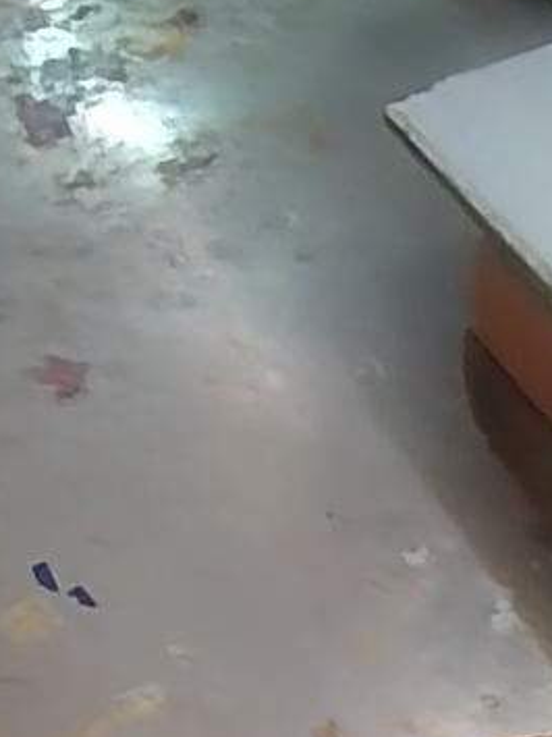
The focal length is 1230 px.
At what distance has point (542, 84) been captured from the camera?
595 mm

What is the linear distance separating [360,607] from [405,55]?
1.438ft

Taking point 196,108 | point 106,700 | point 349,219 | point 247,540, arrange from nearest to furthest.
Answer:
point 106,700 < point 247,540 < point 349,219 < point 196,108

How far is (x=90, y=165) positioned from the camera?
77.7 cm

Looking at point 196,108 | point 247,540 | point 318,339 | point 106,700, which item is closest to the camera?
point 106,700

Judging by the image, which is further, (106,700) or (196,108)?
(196,108)

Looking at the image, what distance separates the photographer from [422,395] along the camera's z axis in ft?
2.031

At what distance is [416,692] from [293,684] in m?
0.052

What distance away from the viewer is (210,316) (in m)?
0.681

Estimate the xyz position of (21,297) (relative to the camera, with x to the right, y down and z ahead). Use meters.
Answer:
(-0.143, -0.039, 0.699)

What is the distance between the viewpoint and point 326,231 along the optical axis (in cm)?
72.2

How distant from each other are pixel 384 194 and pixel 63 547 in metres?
0.295

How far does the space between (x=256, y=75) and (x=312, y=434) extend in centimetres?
31.7

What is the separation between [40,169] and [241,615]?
1.164 ft

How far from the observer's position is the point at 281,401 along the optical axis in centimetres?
63.6

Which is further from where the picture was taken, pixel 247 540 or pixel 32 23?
pixel 32 23

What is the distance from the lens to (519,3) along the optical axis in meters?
0.891

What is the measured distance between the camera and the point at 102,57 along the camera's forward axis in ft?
2.812

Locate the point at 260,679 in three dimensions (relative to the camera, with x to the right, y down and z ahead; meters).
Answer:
(-0.007, 0.134, 0.520)

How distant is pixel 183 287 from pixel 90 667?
0.244 meters

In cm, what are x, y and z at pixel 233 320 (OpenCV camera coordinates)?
(-2.3, -2.5, 67.6)

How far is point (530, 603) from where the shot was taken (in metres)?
0.544

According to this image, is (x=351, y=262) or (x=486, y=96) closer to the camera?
(x=486, y=96)
